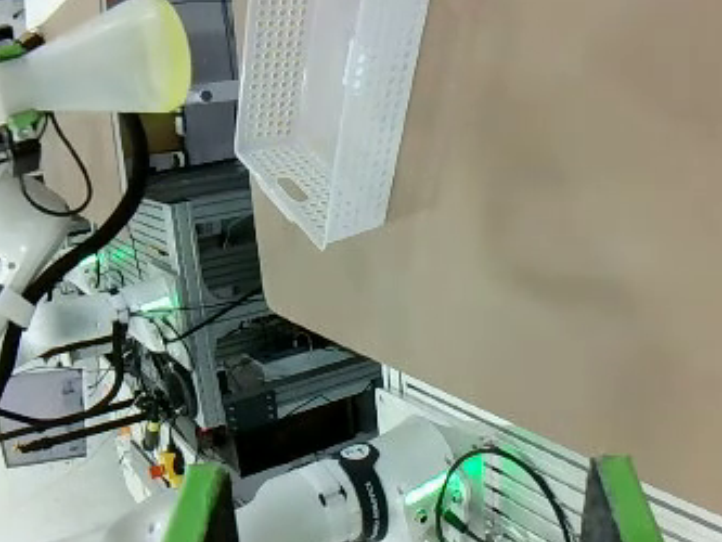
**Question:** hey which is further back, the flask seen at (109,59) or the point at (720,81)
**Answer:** flask seen at (109,59)

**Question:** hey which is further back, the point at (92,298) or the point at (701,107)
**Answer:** point at (92,298)

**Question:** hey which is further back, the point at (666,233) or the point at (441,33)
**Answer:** point at (441,33)

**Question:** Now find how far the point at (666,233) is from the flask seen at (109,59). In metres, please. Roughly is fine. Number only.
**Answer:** 0.45

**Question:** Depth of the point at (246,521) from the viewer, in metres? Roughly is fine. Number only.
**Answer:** 0.84

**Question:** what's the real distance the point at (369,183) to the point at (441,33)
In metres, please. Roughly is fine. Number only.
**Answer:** 0.17

